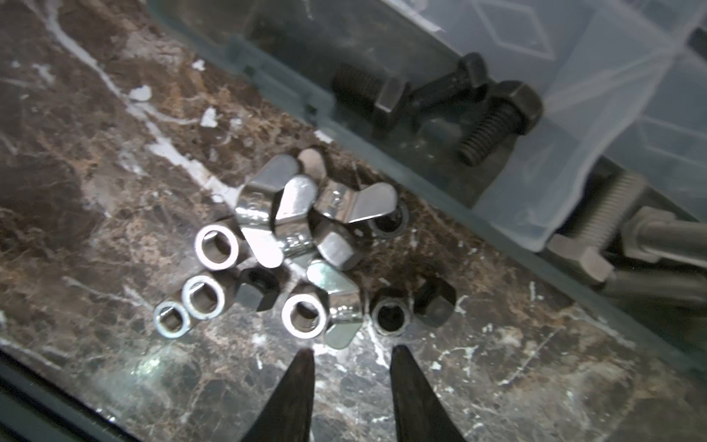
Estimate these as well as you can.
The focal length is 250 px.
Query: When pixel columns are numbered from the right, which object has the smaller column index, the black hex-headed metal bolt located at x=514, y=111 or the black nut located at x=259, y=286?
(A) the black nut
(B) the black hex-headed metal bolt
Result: (B)
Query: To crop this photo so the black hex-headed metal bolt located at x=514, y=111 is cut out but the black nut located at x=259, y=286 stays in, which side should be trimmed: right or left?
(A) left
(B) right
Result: (B)
